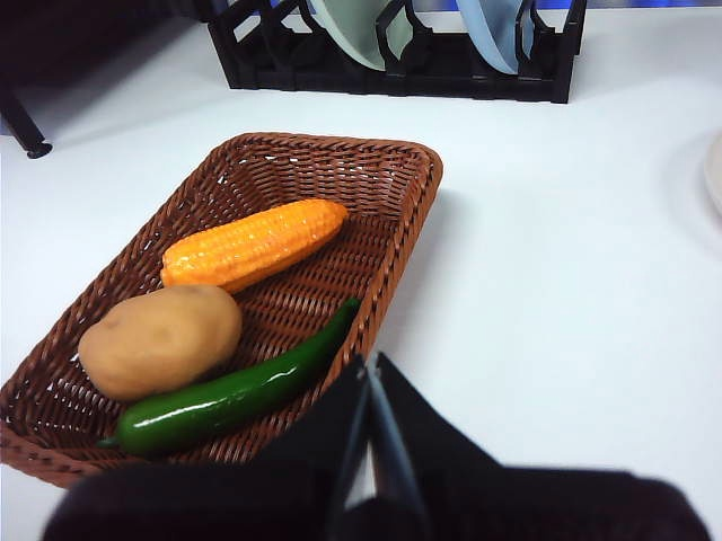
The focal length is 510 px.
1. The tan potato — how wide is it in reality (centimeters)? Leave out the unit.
6.0
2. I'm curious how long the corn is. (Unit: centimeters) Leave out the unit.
13.3
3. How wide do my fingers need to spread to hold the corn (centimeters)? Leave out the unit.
4.5
